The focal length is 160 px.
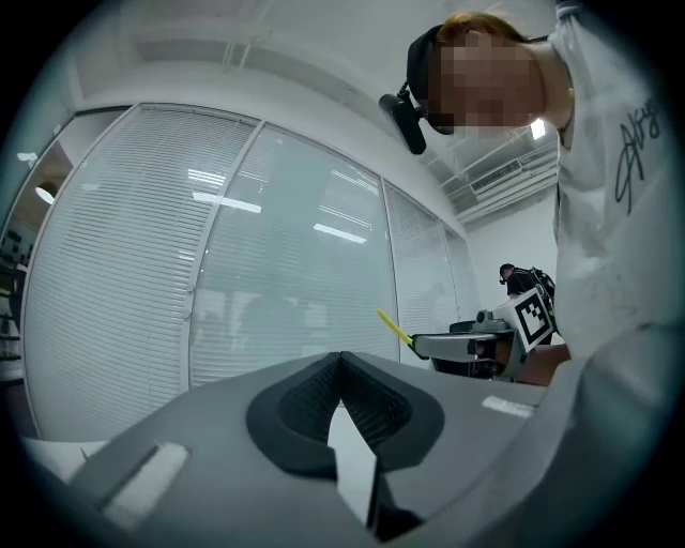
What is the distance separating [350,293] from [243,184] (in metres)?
0.809

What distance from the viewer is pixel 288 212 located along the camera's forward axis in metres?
0.788

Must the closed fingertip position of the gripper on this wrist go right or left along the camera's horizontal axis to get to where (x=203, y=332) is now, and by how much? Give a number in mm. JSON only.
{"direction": "left", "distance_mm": 536}

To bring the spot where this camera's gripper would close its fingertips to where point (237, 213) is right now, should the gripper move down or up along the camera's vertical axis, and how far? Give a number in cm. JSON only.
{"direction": "up", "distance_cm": 33.1}

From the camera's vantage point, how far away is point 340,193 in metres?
1.032

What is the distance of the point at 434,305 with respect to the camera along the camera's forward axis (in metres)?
1.296

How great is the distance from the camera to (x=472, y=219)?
7.596ft

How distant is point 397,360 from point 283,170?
1357 millimetres

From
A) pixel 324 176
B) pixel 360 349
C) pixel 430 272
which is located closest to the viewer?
pixel 360 349

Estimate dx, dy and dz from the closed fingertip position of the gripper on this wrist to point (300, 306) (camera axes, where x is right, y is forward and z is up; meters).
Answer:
(-0.208, 0.593, -0.098)

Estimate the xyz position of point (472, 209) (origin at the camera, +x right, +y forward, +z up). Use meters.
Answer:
(2.150, 2.189, 1.078)

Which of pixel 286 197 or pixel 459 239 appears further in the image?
pixel 459 239

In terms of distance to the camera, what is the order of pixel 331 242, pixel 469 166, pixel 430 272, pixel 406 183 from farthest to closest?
pixel 469 166 → pixel 406 183 → pixel 430 272 → pixel 331 242

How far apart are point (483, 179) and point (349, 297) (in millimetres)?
2806

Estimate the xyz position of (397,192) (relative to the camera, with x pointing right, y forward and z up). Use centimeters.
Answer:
(52.8, 146.8, 81.1)

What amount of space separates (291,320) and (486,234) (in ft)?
10.691

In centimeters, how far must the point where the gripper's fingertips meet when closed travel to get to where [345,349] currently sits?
72.2

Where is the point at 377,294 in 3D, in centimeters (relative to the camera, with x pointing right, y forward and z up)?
(19.8, 96.2, -13.2)

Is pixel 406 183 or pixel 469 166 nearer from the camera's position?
pixel 406 183

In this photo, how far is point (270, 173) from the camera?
78.3 centimetres

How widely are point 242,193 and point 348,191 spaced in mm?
695

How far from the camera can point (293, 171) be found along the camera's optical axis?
871mm

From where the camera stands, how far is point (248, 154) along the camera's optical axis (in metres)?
0.733

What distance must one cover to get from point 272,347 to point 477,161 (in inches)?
134.84

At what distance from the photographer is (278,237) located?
2.392 feet

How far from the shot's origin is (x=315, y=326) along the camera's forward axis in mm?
713

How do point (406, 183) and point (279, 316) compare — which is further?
point (406, 183)
